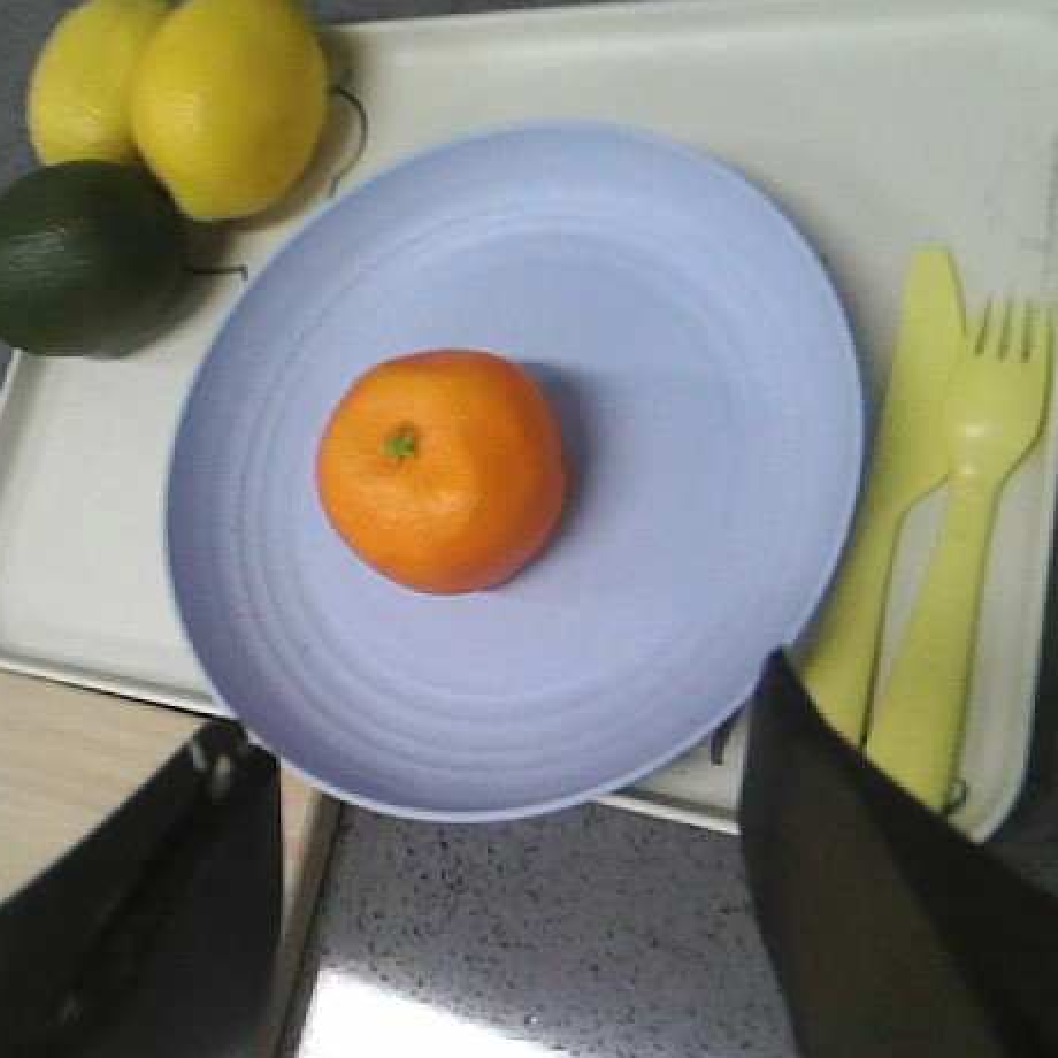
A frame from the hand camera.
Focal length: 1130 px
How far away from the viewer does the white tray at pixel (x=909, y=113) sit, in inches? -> 14.2in
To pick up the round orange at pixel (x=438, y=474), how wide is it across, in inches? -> 2.8in
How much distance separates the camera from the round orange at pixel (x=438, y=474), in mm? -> 310mm
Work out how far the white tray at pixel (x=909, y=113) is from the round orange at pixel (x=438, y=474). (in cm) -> 19.4cm
